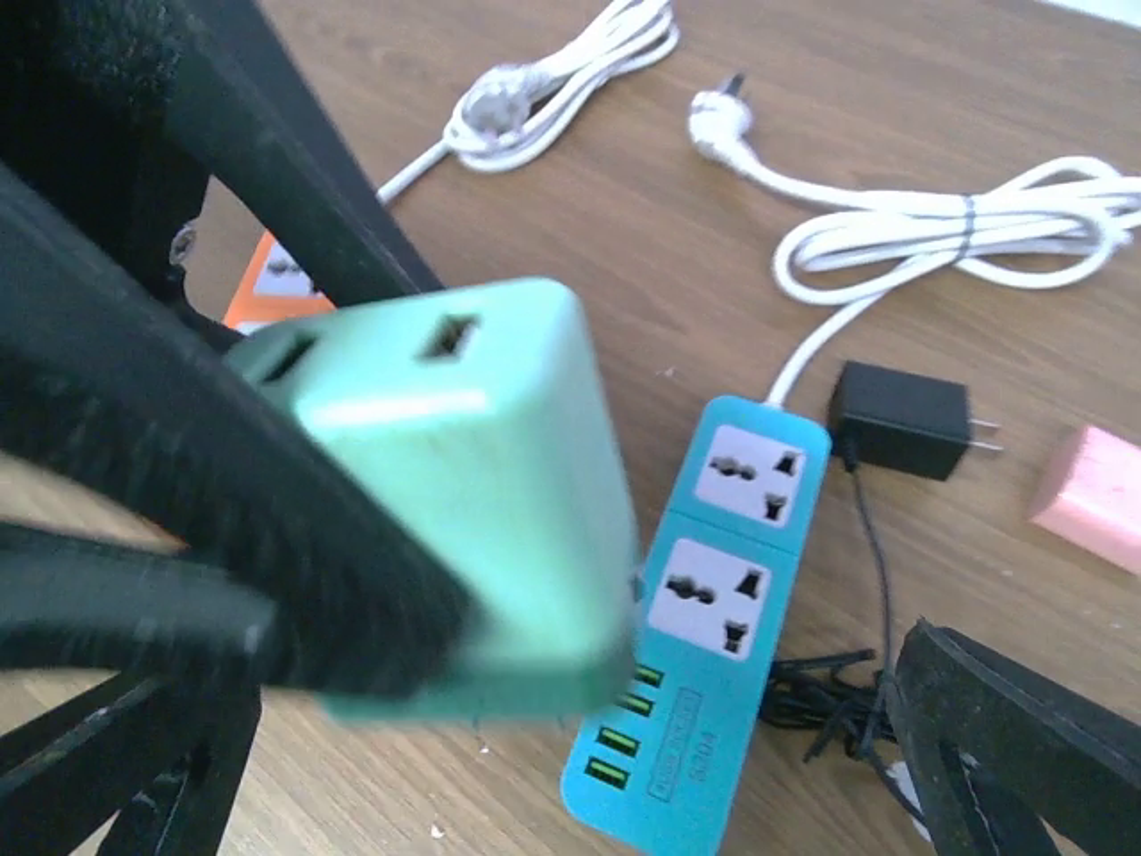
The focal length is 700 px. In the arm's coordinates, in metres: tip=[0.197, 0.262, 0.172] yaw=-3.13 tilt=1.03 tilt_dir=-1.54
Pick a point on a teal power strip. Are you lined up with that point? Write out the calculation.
Teal power strip: pixel (457, 400)
Going straight down, the gripper lands at: (576, 670)
Error right in the picture ≈ -0.007 m
Error up in the picture ≈ 0.009 m
Picture right, in the arm's axes = (cos(yaw), sin(yaw)) = (cos(-3.13), sin(-3.13)) = (-1.000, -0.012)
Picture up, in the arm's axes = (-sin(yaw), cos(yaw)) = (0.012, -1.000)
Move = error right × picture right + error up × picture up = -0.007 × (-1.000, -0.012) + 0.009 × (0.012, -1.000) = (0.007, -0.009) m
Goal = tip + move = (0.197, 0.262) + (0.007, -0.009) = (0.204, 0.253) m
Length of the move = √(0.007² + (-0.009)²) = 0.011 m
Lined up (within 0.02 m)? 0.011 < 0.02, so yes
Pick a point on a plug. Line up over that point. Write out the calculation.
Plug: pixel (897, 419)
Going straight down, the gripper lands at: (576, 670)
Error right in the picture ≈ 0.118 m
Error up in the picture ≈ 0.121 m
Picture right, in the arm's axes = (cos(yaw), sin(yaw)) = (cos(-3.13), sin(-3.13)) = (-1.000, -0.012)
Picture up, in the arm's axes = (-sin(yaw), cos(yaw)) = (0.012, -1.000)
Move = error right × picture right + error up × picture up = 0.118 × (-1.000, -0.012) + 0.121 × (0.012, -1.000) = (-0.117, -0.122) m
Goal = tip + move = (0.197, 0.262) + (-0.117, -0.122) = (0.080, 0.140) m
Length of the move = √((-0.117)² + (-0.122)²) = 0.169 m
Lined up before the move (within 0.02 m)? 0.169 ≥ 0.02, so no
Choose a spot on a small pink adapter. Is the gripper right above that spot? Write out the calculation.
Small pink adapter: pixel (1088, 503)
Going straight down, the gripper lands at: (576, 670)
Error right in the picture ≈ 0.180 m
Error up in the picture ≈ 0.087 m
Picture right, in the arm's axes = (cos(yaw), sin(yaw)) = (cos(-3.13), sin(-3.13)) = (-1.000, -0.012)
Picture up, in the arm's axes = (-sin(yaw), cos(yaw)) = (0.012, -1.000)
Move = error right × picture right + error up × picture up = 0.180 × (-1.000, -0.012) + 0.087 × (0.012, -1.000) = (-0.179, -0.089) m
Goal = tip + move = (0.197, 0.262) + (-0.179, -0.089) = (0.018, 0.173) m
Length of the move = √((-0.179)² + (-0.089)²) = 0.200 m
Lined up (within 0.02 m)? 0.200 ≥ 0.02, so no
